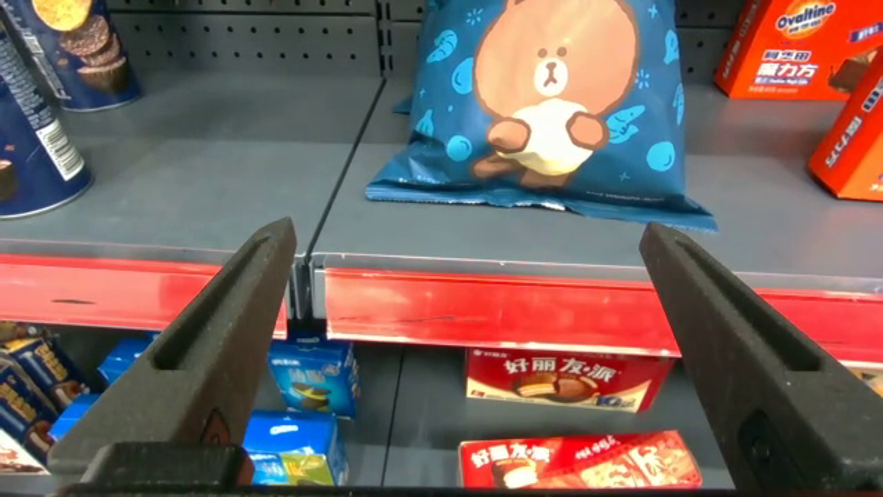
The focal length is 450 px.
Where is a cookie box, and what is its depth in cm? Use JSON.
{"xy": [599, 461], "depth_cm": 46.6}
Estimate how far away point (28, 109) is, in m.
0.261
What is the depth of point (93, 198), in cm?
29.8
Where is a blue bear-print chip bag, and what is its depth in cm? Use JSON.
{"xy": [547, 105], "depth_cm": 24.9}
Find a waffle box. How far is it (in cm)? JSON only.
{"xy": [577, 380], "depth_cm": 59.4}
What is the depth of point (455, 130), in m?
0.259
